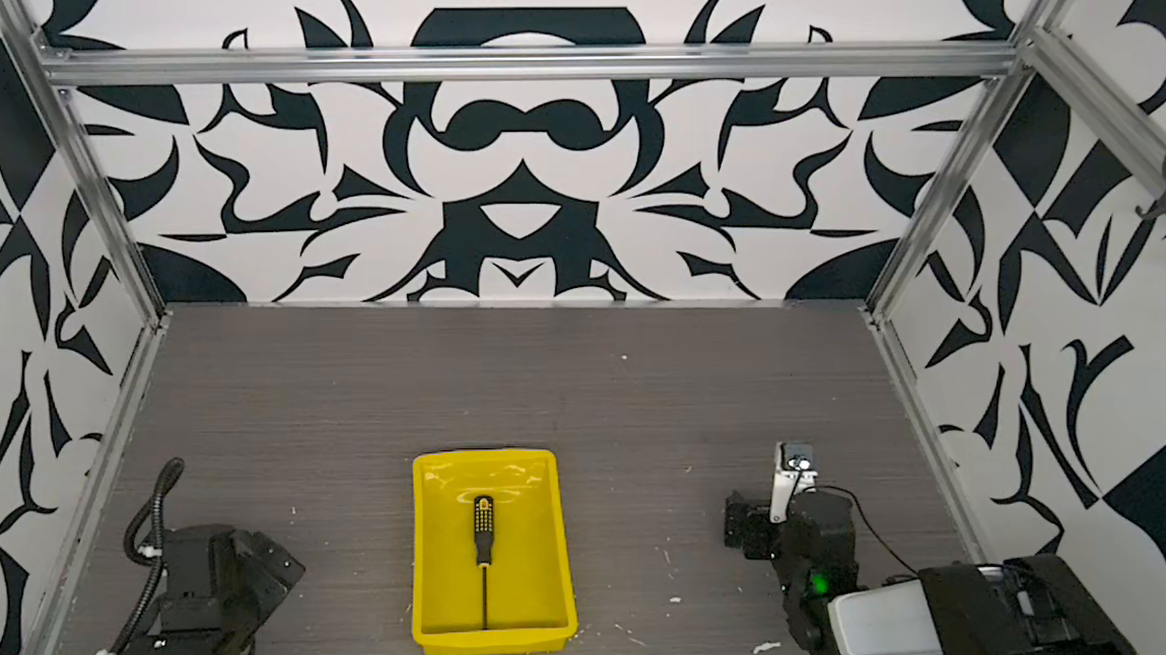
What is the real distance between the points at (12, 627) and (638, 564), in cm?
75.5
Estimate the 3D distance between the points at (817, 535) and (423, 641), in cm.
41.5
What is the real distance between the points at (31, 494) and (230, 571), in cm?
44.0
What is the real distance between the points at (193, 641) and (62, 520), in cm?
54.0
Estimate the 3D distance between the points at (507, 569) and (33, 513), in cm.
60.2
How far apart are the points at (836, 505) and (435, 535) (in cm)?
47.6
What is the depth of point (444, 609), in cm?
91.9
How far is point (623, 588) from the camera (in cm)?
93.3
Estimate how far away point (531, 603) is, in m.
0.92
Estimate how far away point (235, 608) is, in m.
0.72
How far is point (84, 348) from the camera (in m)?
1.10
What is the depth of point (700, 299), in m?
1.29
